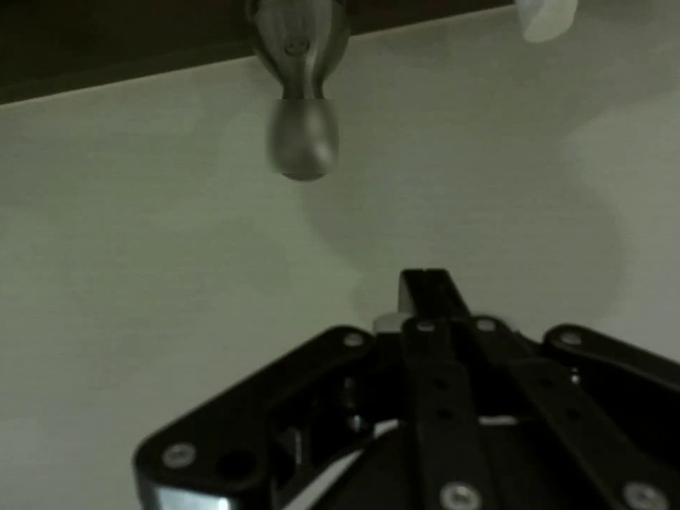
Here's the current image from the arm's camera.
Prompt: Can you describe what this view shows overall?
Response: A black mechanical gripper with visible screws reaches in from the bottom over a plain, pale surface. Near the top there is a shiny metallic object with a narrow neck, and part of a whitish object shows at the upper right. The scene is dim, with a dark area along the top left and soft shadows on the surface.

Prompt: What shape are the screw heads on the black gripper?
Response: The screw heads are round.

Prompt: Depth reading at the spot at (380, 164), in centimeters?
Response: 36.4 cm

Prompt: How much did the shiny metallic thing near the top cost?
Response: I can't tell its price from the photo.

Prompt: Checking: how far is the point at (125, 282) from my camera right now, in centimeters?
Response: 38.8 cm

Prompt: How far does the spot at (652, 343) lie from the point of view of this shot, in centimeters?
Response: 35.3 cm

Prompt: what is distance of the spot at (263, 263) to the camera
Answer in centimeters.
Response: 37.8 cm

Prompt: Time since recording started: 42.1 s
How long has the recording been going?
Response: 42.1 s

